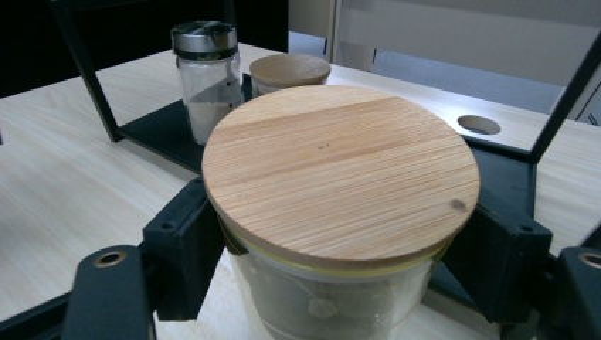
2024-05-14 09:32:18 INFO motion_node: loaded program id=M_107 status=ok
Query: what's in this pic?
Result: A gripper's black fingers are on either side of a clear container with a round wooden lid, with more containers on a black rack behind it.
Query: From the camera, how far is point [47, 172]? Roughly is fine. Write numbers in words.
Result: three hundred ten millimetres
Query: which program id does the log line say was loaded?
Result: M_107
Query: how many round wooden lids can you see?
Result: There are two round wooden lids.
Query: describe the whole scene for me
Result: A clear container with a wooden lid sits between two black gripper fingers over a light wood-grain tabletop. Behind it, a black rack holds a glass shaker with a shiny metal top and another wooden-lidded container. A round hole is visible in the tabletop toward the back right.
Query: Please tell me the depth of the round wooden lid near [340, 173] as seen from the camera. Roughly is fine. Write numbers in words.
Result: sixty-nine millimetres
